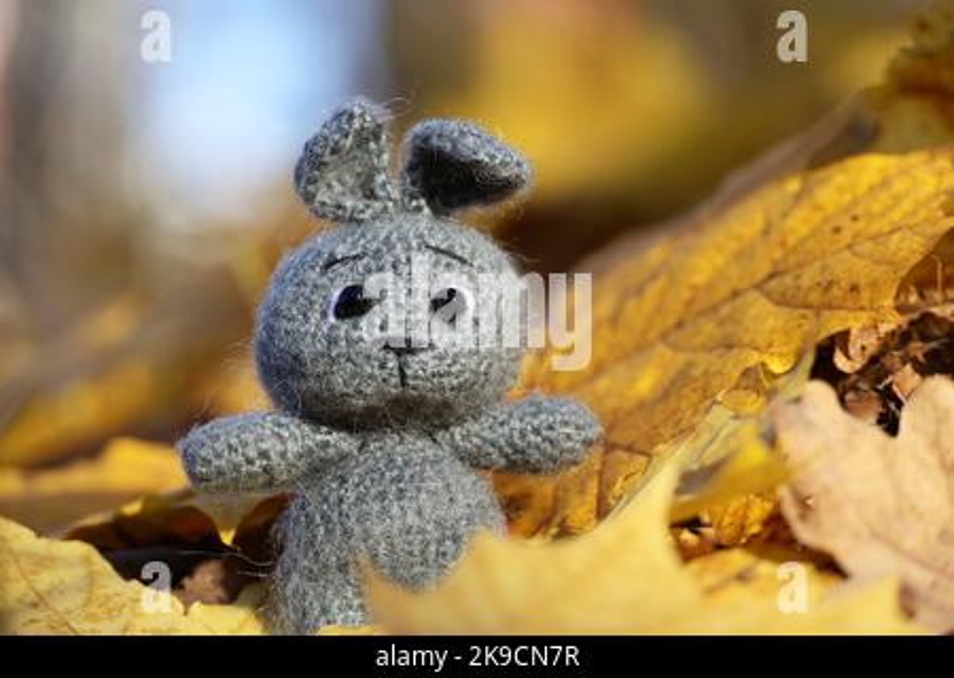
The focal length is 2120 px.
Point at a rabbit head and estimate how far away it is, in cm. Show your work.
Pixel: (391, 278)
Endpoints: (361, 426), (429, 121)
Apparent size = √((429 − 361)² + (426 − 121)²) = 312 px
Actual size ≈ 6.1 cm
Distance from the camera = focal length × actual size ÷ apparent size = 2120 × 6.1 ÷ 312 = 41.4 cm
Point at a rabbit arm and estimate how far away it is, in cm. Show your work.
Pixel: (257, 452)
Endpoints: (183, 460), (357, 441)
Apparent size = √((357 − 183)² + (460 − 441)²) = 175 px
Actual size ≈ 3.4 cm
Distance from the camera = focal length × actual size ÷ apparent size = 2120 × 3.4 ÷ 175 = 41.2 cm
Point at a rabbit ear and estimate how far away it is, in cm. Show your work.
Pixel: (458, 168)
Endpoints: (405, 164), (528, 172)
Apparent size = √((528 − 405)² + (172 − 164)²) = 123 px
Actual size ≈ 2.5 cm
Distance from the camera = focal length × actual size ÷ apparent size = 2120 × 2.5 ÷ 123 = 43.1 cm
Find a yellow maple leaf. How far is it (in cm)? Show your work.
Pixel: (617, 590)
Endpoints: (367, 585), (897, 598)
Apparent size = √((897 − 367)² + (598 − 585)²) = 530 px
Actual size ≈ 8.9 cm
Distance from the camera = focal length × actual size ÷ apparent size = 2120 × 8.9 ÷ 530 = 35.6 cm
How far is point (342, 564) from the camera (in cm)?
40.9
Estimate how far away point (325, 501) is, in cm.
41.6
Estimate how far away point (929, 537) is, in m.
0.394
